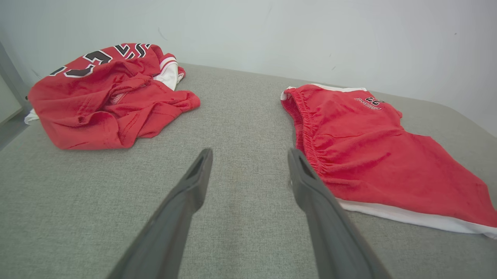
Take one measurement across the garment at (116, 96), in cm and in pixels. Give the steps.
Physical size ≈ 20.6 cm
Edge pixels: (47, 133), (177, 64)
Apparent size = √((177 − 47)² + (133 − 64)²) = 147 px
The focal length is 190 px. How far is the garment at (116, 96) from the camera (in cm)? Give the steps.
Distance from the camera = focal length × physical size ÷ apparent size = 190 × 20.6 ÷ 147 = 26.6 cm
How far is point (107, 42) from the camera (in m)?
0.566
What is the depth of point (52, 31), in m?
0.537
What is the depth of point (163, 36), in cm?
56.7
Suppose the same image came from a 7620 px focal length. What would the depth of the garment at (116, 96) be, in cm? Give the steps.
Distance from the camera = focal length × physical size ÷ apparent size = 7620 × 20.6 ÷ 147 = 1067.8 cm
